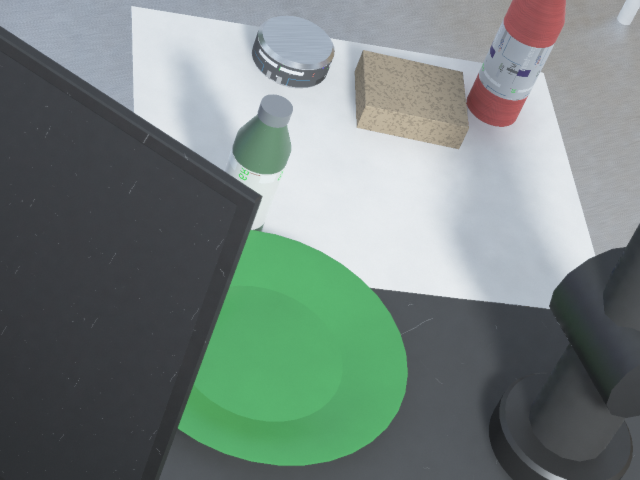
does the spot at pixel 604,402 sit closer to the lens than the can at pixel 293,52 does
Answer: Yes.
Please report the distance between the lens and the bottle at pixel 263,152.
Answer: 1.45 meters.
camera to the plate at pixel 296,360 distance pls
Answer: 1.44 meters.
Distance, the can at pixel 293,52 to the box at pixel 410,100?
Answer: 0.13 meters.
